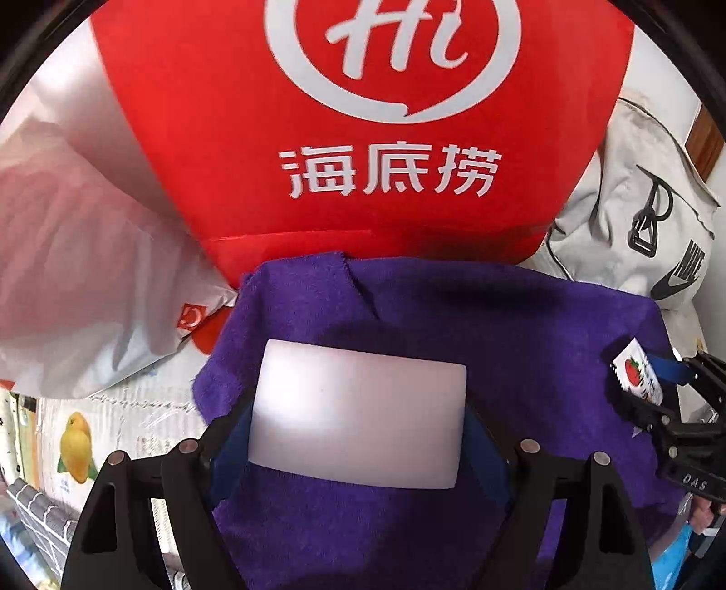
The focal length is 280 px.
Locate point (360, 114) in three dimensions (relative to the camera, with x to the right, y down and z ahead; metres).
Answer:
(0.001, -0.073, 0.083)

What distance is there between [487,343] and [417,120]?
132 millimetres

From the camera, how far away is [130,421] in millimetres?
139

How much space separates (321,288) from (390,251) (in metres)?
0.04

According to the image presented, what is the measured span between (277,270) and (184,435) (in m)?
0.12

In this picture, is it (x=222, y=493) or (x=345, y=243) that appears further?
(x=345, y=243)

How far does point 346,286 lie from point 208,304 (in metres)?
0.10

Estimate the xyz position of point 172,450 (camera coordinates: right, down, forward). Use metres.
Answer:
(-0.058, 0.042, 0.065)

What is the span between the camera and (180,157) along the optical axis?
0.291ft

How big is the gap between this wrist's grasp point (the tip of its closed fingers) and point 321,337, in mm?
36

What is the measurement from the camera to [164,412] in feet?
0.47

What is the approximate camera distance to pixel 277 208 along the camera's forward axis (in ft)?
0.41

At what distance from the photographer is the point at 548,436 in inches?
5.23

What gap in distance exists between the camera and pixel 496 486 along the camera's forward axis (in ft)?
0.21

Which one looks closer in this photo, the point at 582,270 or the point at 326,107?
the point at 326,107

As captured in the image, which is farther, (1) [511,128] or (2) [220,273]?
(2) [220,273]

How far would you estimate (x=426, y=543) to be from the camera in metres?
0.11

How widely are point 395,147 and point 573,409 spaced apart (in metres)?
0.19

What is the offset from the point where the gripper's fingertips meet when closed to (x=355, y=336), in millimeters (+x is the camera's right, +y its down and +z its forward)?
(-1, -23, 26)

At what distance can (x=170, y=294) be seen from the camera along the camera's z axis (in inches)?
5.98

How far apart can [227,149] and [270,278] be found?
0.242 ft

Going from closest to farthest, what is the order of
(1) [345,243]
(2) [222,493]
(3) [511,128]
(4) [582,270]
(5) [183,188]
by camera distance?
(2) [222,493] < (3) [511,128] < (5) [183,188] < (1) [345,243] < (4) [582,270]

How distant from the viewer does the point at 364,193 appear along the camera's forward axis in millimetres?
118

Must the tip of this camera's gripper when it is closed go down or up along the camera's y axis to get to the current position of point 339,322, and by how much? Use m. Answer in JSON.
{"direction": "up", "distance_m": 0.031}

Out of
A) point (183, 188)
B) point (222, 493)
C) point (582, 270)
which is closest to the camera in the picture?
point (222, 493)

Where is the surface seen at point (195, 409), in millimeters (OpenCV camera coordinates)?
(-102, 59, 147)

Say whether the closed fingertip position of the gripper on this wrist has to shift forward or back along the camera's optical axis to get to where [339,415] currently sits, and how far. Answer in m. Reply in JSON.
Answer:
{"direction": "back", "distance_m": 0.039}
